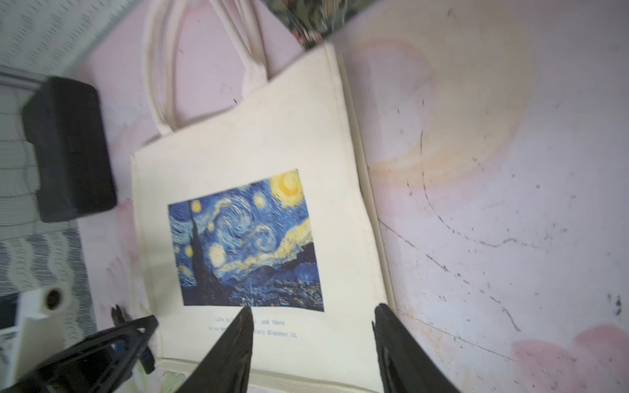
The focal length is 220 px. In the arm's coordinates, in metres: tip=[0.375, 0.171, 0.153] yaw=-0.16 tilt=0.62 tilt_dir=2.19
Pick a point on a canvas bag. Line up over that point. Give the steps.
Canvas bag: at (285, 131)
Going straight down, the gripper lands at: (371, 247)
Offset right in the image ≈ -0.093 m
Offset up in the image ≈ 0.107 m
Image right, in the arm's axes = (cos(yaw), sin(yaw)) = (cos(-0.16), sin(-0.16)) = (0.987, -0.159)
Image up, in the arm's axes = (-sin(yaw), cos(yaw)) = (0.159, 0.987)
Move = offset right * image right + offset up * image up = -0.093 * (0.987, -0.159) + 0.107 * (0.159, 0.987) = (-0.075, 0.120) m
New position = tip + move = (0.375, 0.171) + (-0.075, 0.120) = (0.300, 0.291) m
Distance to move = sqrt((-0.075)^2 + 0.120^2) = 0.142 m
Lined up to begin with (within 0.02 m)? 0.142 >= 0.02, so no
